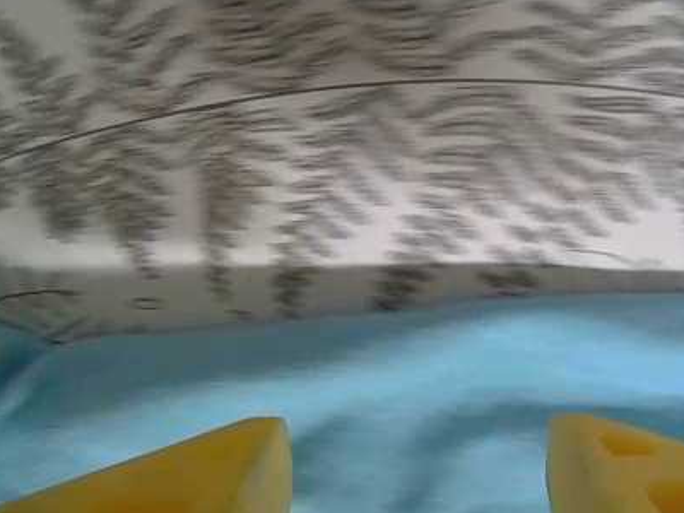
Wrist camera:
The camera's distance to the spot at pixel (378, 389) comes out to 13 centimeters.
From the viewpoint of this photo, the spot at pixel (595, 134) is 11 centimeters away.
The image puts the spot at pixel (669, 264) at a depth of 13 centimeters.
The depth of the spot at pixel (527, 259) is 12 centimeters.
From the viewpoint of this photo, the spot at pixel (397, 115) is 11 centimeters away.
